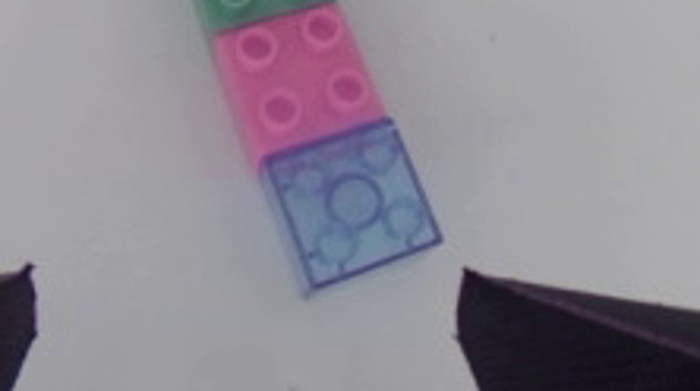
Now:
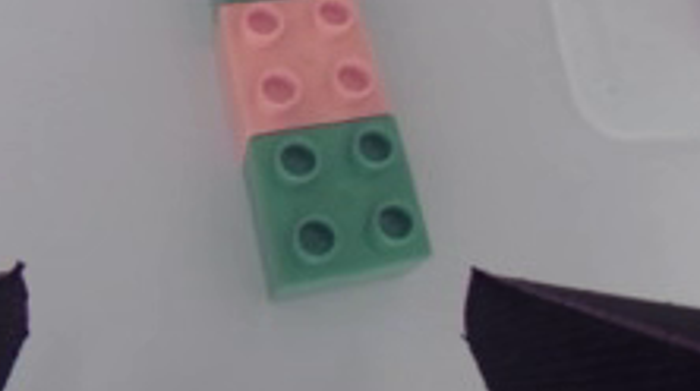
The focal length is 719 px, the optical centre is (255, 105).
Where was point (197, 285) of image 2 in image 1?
[143, 44]
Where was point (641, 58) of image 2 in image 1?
out of view
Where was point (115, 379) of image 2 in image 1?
[86, 127]
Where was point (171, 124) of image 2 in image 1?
out of view
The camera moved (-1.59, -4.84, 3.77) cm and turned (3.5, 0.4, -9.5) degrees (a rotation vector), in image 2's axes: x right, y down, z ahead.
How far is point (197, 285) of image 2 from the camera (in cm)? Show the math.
In image 1: (143, 44)
Lens distortion: small
Without the rotation = (143, 44) rotated by (-3.5, -0.4, 9.5) degrees = (146, 70)
Shift in y = 70 - 285 = -215 px
Pixels from centre = 70 - 105 = -35 px
Depth = (focal length * move down - pixels from centre * move ahead) / shift = (719 * (-4.84) - (-35) * 3.77) / (-215) = (-3479.96 - (-131.95)) / (-215) = -3348.01 / (-215) = 15.6 cm
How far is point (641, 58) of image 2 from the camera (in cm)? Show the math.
In image 1: out of view, so can't triangulate
Depth by eye ≈ 18.7 cm
